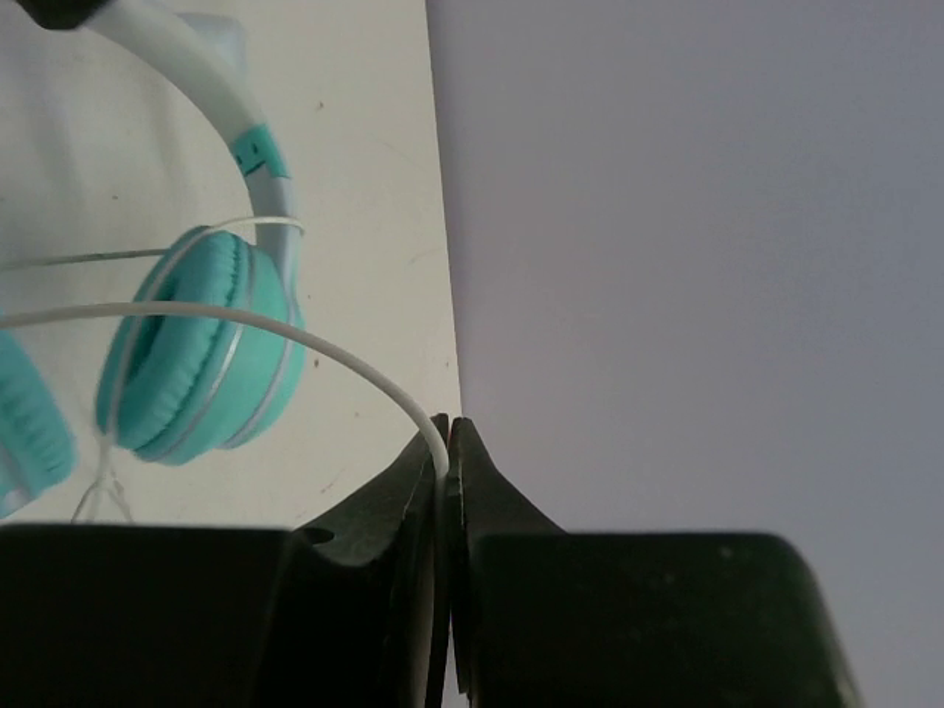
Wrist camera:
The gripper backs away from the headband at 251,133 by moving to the right.
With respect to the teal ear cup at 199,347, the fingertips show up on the right side of the frame.
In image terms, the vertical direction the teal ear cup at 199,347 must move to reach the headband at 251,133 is up.
